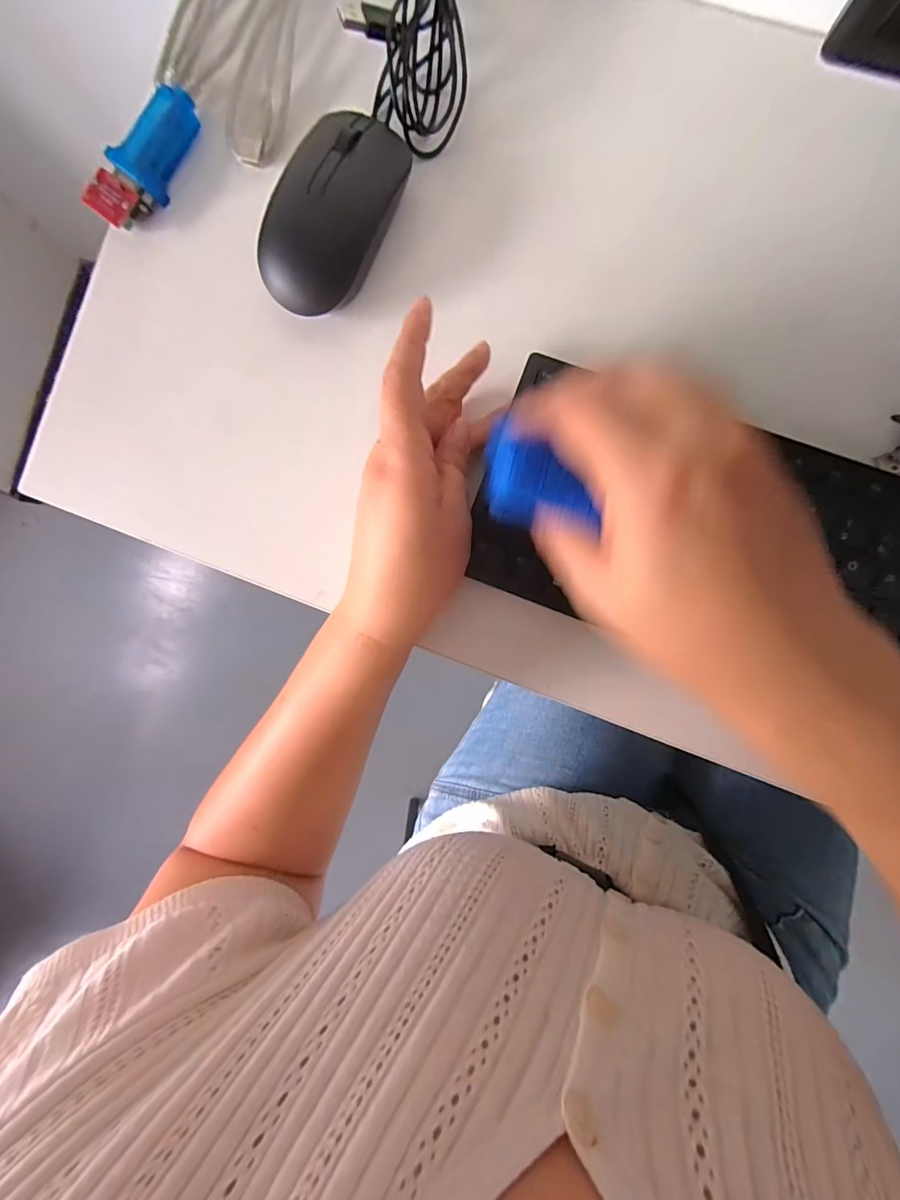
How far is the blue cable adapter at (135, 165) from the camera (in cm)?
27.8
